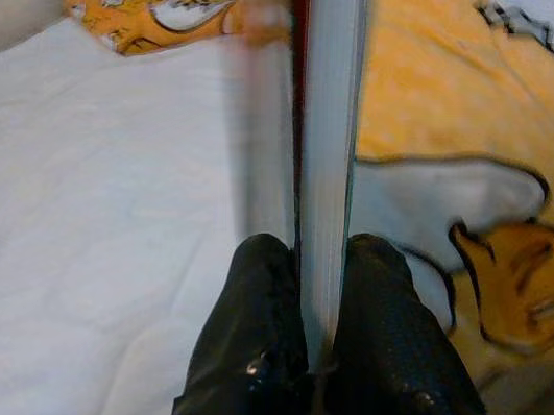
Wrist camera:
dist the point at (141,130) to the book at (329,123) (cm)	51.5
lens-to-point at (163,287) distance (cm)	34.8
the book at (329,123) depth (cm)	6.6
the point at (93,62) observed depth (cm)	82.2
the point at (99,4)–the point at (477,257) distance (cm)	109.7
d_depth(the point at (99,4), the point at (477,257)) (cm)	72.2
